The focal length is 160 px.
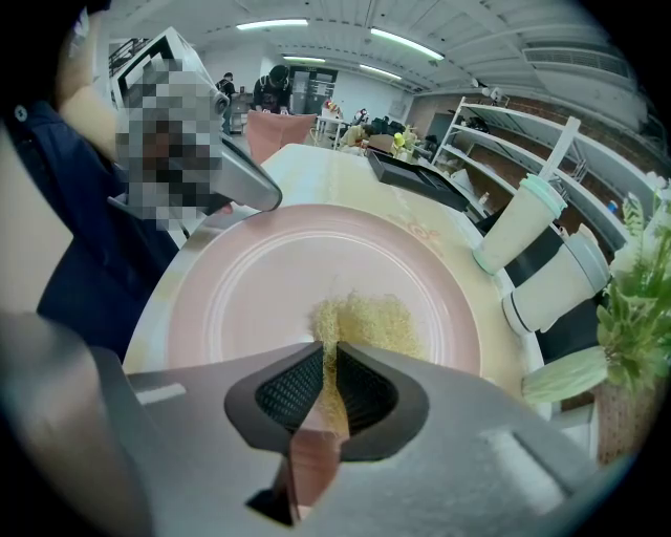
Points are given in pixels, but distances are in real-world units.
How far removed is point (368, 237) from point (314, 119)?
161.9 cm

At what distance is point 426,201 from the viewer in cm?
36.6

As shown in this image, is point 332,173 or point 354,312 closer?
point 354,312

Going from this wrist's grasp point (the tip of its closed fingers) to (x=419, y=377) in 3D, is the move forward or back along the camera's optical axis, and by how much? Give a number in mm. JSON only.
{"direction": "back", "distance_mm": 49}

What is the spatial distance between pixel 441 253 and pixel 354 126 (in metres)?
3.060

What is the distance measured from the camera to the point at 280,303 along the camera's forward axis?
12.9 cm

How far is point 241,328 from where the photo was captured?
0.107 metres

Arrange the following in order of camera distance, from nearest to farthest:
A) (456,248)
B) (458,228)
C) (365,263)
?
1. (365,263)
2. (456,248)
3. (458,228)

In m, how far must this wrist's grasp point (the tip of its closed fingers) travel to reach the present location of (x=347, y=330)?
0.022

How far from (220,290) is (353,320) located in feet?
0.363

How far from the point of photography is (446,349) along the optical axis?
0.382 ft

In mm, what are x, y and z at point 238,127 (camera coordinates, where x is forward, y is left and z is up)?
(2925, 2370, 3474)

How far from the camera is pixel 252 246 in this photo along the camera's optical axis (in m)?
0.146

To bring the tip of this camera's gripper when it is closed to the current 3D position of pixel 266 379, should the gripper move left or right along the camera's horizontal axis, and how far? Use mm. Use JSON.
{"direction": "left", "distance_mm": 21}

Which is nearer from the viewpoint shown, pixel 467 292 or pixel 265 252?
pixel 265 252

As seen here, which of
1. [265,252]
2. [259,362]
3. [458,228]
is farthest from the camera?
[458,228]

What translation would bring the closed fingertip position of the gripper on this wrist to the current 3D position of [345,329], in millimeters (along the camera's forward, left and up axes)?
(11, -18, 2)

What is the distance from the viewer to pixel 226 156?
3.58 inches

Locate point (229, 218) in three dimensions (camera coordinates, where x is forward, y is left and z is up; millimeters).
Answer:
(186, 137, 60)

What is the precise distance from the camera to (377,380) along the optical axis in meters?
0.065

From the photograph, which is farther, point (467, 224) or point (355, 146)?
point (355, 146)

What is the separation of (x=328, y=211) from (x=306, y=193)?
10.7 centimetres

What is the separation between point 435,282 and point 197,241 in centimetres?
27.7

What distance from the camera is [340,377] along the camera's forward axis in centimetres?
10.0

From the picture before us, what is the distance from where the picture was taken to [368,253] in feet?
0.599

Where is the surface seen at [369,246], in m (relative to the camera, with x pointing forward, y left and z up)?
(0.188, -0.046, 0.020)

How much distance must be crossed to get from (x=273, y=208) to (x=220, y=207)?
6.8 cm
